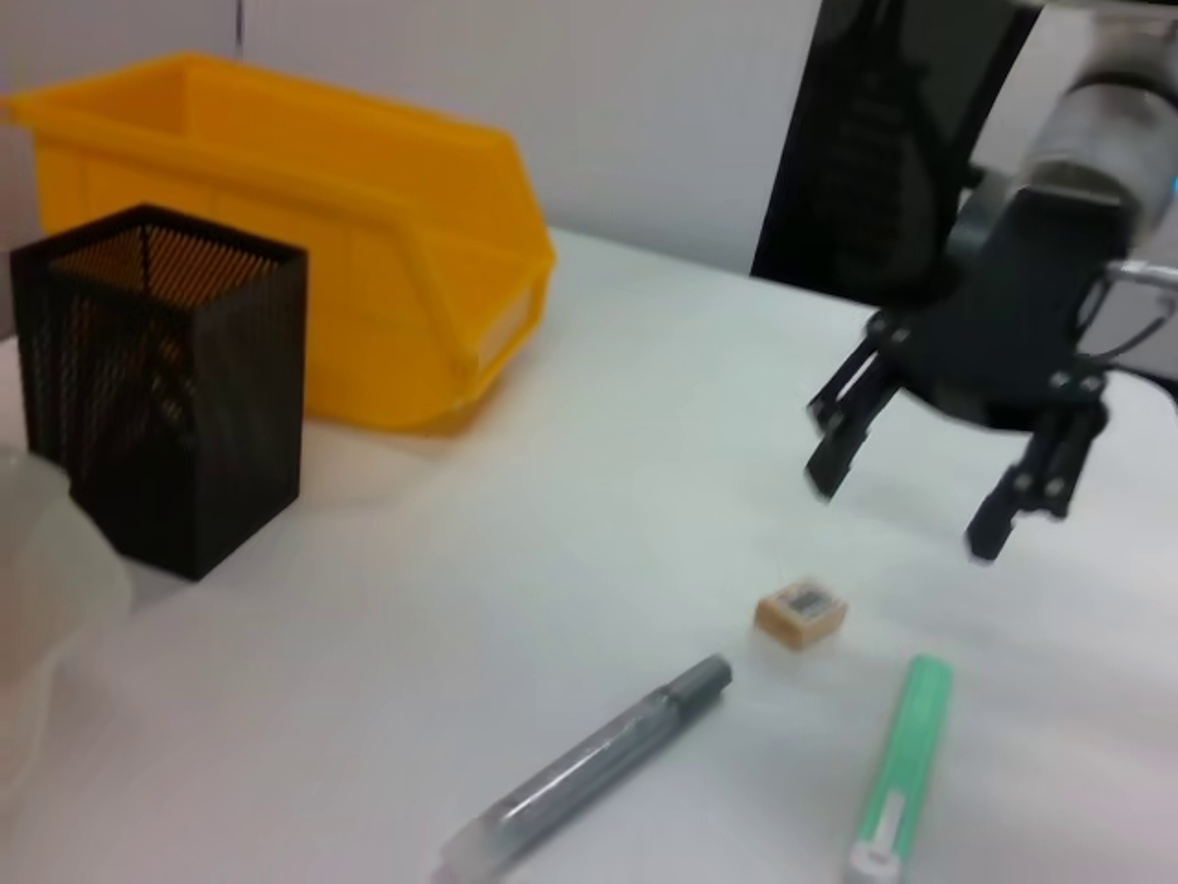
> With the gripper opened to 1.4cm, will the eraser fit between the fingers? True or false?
false
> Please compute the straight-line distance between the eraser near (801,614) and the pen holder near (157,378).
24.7cm
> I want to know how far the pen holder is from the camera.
36.9cm
